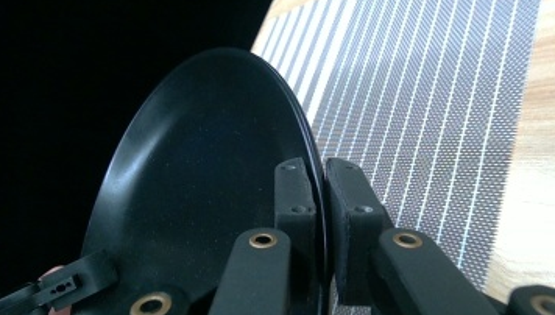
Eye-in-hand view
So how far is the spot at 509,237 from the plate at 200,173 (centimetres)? 15.7 centimeters
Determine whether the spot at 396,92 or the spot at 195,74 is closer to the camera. The spot at 195,74
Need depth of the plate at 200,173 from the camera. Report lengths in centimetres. 18.8 centimeters
